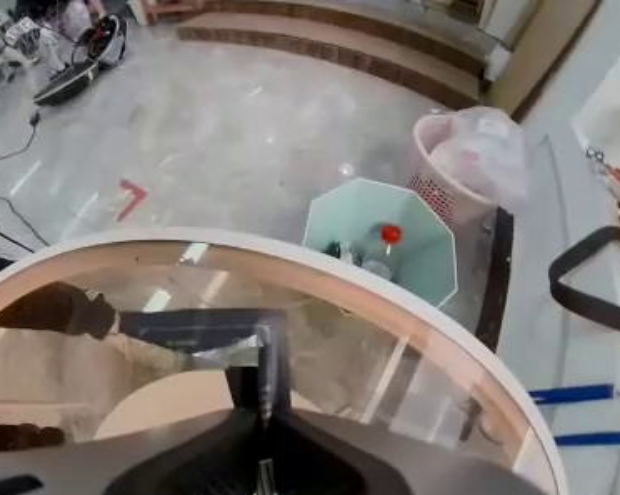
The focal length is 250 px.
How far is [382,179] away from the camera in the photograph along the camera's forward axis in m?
0.796

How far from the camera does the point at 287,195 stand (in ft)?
2.372

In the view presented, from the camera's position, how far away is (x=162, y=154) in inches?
30.35

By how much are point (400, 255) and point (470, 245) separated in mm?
405

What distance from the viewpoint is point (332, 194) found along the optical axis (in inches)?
14.99

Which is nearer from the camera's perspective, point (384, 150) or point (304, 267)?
point (304, 267)

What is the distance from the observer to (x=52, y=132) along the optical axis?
2.738 ft

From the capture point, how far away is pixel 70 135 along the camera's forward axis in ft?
2.687

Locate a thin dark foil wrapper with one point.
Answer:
(170, 337)

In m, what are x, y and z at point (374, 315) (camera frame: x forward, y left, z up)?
(0.137, -0.036, -0.037)

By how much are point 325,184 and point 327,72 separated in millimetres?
733

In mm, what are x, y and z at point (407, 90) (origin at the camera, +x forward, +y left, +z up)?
(1114, -474, 746)

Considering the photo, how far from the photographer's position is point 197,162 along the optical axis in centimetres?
75.9

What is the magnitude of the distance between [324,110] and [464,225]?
2.170ft

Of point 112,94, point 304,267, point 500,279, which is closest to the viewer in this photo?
point 304,267

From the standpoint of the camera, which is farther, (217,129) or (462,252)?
(217,129)

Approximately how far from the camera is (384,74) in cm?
112.5

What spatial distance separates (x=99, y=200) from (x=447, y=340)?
3.160ft
